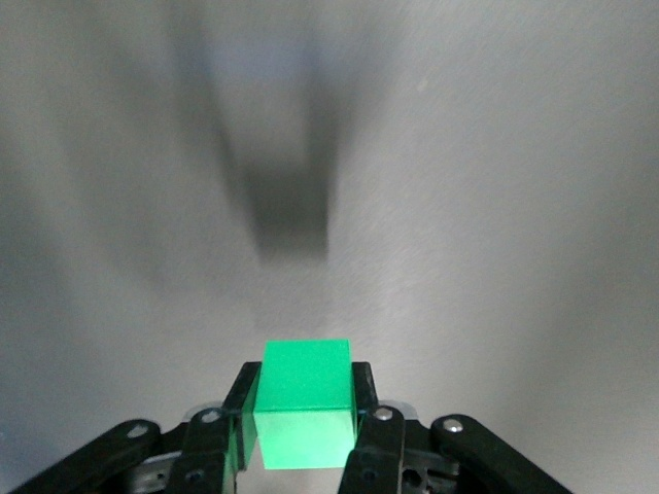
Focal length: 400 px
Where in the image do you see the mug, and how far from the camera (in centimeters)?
This image doesn't seem to have a mug in it.
